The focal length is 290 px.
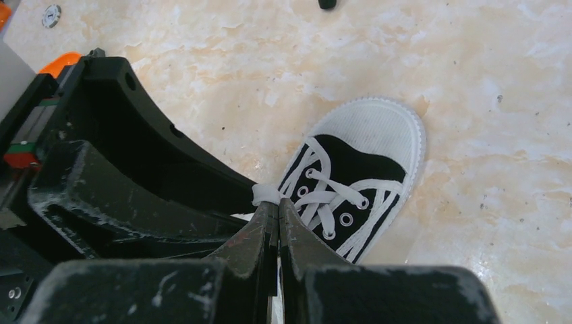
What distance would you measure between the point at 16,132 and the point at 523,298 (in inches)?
11.20

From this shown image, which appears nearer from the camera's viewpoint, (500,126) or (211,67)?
(500,126)

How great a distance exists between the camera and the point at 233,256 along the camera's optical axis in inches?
3.04

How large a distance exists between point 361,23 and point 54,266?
11.13 inches

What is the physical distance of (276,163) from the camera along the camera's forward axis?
27.6cm

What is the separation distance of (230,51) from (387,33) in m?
0.16

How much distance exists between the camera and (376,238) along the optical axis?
19.9 centimetres

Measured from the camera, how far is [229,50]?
0.32 metres

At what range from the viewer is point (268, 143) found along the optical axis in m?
0.28

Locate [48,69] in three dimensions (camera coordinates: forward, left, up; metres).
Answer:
(0.390, 0.322, 0.128)

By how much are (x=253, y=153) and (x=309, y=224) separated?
117 millimetres

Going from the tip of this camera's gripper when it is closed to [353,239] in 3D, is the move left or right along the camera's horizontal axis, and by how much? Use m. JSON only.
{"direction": "right", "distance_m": 0.047}

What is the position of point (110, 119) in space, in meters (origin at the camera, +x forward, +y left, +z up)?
(0.124, 0.075, 0.019)

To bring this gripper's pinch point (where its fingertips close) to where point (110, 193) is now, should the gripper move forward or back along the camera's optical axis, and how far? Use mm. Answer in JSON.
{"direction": "back", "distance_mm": 56}

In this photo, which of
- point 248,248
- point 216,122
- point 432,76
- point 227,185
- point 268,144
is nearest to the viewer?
point 248,248

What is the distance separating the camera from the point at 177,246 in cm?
13.2

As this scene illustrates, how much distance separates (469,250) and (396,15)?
0.677 feet

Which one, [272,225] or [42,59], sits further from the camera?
[42,59]

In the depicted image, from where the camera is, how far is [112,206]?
0.306 feet

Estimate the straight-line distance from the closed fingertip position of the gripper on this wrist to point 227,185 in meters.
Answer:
0.03

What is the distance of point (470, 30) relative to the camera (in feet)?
0.78

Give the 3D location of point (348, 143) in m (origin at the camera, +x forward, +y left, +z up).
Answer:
(0.213, -0.045, 0.015)

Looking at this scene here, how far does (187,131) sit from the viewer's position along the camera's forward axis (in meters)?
0.32

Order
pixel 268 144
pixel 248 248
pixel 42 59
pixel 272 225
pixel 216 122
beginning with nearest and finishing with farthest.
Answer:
pixel 248 248 < pixel 272 225 < pixel 268 144 < pixel 216 122 < pixel 42 59

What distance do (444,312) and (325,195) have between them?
6.64 inches

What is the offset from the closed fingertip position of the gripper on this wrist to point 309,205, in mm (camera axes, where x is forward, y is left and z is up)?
(47, -20, -7)

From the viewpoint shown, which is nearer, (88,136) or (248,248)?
(248,248)
